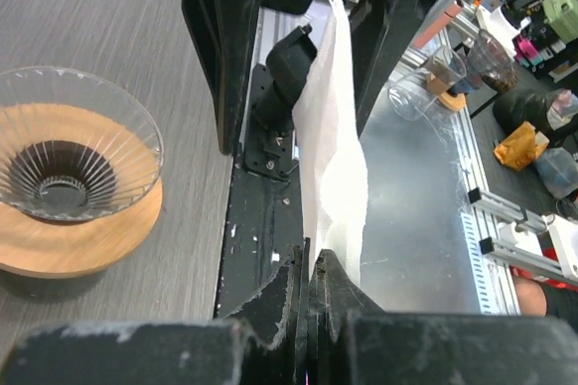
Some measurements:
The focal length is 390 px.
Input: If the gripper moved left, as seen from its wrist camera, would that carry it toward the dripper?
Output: Yes.
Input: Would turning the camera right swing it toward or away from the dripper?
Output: Away from.
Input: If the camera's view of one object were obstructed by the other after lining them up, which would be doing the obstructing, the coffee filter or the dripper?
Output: The coffee filter.
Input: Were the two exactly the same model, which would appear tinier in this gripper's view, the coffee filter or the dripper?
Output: The dripper.
